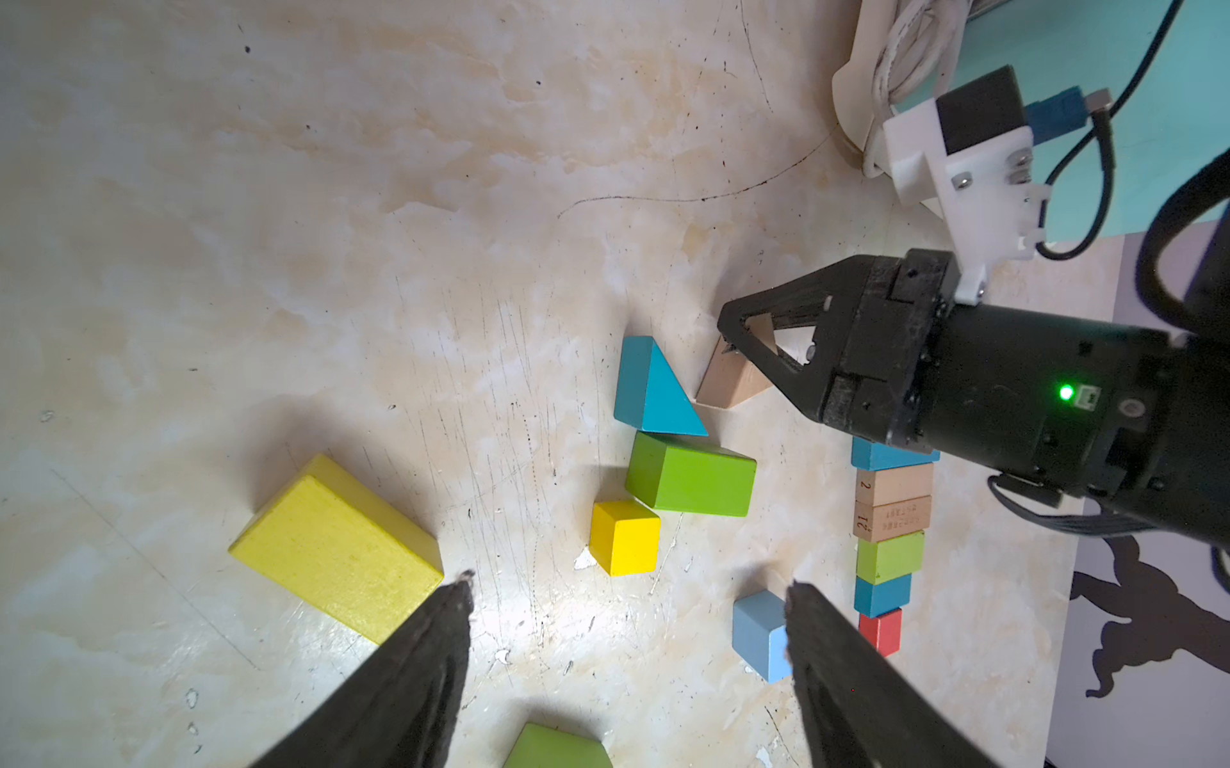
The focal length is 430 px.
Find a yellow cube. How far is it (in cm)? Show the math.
Location: (625, 532)
Endpoints: (591, 535), (658, 542)
Span in pixels = √((658 − 591)² + (542 − 535)²) = 67 px
Actual span ≈ 3.3 cm
Depth = focal length × actual span ÷ span in pixels = 430 × 3.3 ÷ 67 = 21.2 cm
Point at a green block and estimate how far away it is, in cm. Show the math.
Location: (685, 475)
Endpoints: (629, 466), (751, 488)
Span in pixels = √((751 − 629)² + (488 − 466)²) = 124 px
Actual span ≈ 6.5 cm
Depth = focal length × actual span ÷ span in pixels = 430 × 6.5 ÷ 124 = 22.5 cm
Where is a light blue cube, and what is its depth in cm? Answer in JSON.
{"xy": [758, 641], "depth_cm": 24.7}
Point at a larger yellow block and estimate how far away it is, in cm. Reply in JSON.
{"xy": [327, 539], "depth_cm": 14.0}
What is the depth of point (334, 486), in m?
0.146
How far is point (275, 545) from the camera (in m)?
0.134
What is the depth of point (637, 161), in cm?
21.8
